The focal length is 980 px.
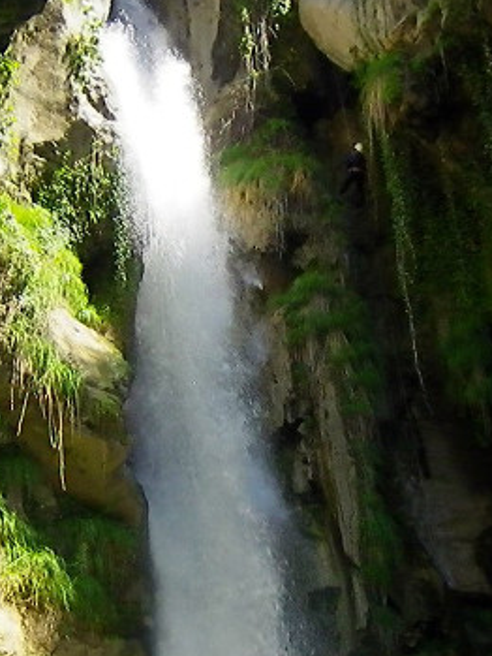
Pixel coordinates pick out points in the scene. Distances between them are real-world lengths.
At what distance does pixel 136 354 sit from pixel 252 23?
19.8 ft

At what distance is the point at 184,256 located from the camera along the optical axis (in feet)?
43.1

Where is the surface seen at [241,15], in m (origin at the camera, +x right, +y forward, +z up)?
(-0.06, 15.17, 4.67)

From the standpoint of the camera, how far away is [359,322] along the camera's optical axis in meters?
11.9

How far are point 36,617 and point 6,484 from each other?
124 centimetres

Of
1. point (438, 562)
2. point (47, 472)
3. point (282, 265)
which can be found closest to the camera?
point (47, 472)

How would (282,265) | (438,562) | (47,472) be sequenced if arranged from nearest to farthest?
1. (47,472)
2. (438,562)
3. (282,265)

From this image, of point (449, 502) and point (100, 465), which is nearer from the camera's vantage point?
point (100, 465)

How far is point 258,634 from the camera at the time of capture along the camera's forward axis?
9.76m

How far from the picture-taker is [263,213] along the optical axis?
13.1 metres

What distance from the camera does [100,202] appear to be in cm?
1185

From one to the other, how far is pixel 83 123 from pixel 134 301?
2.29 meters

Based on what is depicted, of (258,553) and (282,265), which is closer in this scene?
(258,553)

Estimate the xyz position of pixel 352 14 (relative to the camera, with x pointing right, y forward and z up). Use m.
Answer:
(1.33, 12.50, 3.90)

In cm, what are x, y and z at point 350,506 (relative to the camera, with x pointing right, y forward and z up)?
(115, 1063, -196)

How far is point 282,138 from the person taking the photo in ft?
46.1

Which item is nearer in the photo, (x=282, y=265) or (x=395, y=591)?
(x=395, y=591)

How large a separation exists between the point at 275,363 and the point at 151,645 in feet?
13.3

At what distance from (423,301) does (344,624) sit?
398 cm

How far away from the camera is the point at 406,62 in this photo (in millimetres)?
11313

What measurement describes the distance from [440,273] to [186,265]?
349 centimetres

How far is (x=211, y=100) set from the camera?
50.1 feet

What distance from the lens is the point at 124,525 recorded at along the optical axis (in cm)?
956
